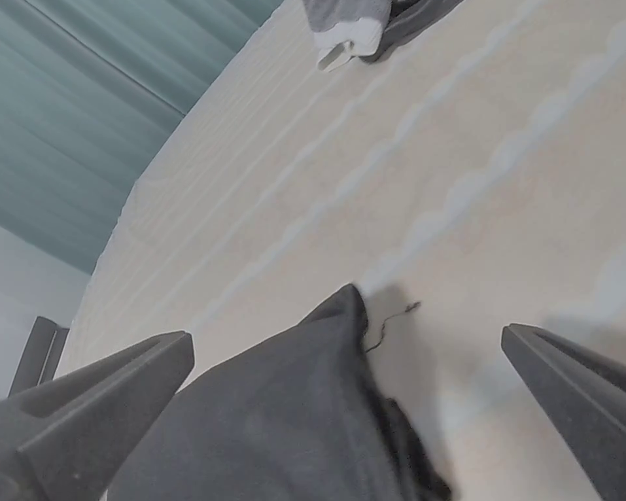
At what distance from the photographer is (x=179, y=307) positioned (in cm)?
36.6

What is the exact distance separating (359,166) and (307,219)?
54 millimetres

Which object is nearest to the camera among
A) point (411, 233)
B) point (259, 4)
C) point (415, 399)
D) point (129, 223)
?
point (415, 399)

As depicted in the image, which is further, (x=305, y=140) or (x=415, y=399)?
(x=305, y=140)

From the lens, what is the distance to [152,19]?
1.223m

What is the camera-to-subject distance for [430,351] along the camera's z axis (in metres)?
0.137

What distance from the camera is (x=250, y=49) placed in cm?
92.1

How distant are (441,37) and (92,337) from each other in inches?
33.03

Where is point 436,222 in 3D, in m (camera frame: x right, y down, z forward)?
(0.060, -0.012, 0.159)

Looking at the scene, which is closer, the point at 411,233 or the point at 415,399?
the point at 415,399

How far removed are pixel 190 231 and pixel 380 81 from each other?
324 millimetres

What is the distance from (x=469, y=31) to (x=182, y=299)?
37.6 cm

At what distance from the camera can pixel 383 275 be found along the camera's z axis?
6.80 inches

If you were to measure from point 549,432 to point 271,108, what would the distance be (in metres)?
0.441

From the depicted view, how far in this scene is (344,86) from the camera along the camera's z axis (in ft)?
0.971

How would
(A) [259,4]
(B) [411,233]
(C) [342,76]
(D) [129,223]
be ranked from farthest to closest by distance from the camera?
(A) [259,4]
(D) [129,223]
(C) [342,76]
(B) [411,233]

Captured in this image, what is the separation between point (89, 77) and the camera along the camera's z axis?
54.27 inches

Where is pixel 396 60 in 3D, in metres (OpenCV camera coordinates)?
(0.069, -0.155, 0.246)

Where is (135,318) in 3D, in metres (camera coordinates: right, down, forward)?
(-0.264, 0.110, 0.488)

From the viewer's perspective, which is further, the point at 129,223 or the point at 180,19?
the point at 180,19

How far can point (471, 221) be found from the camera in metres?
0.144

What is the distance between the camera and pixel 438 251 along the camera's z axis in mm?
152

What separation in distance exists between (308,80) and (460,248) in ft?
1.049
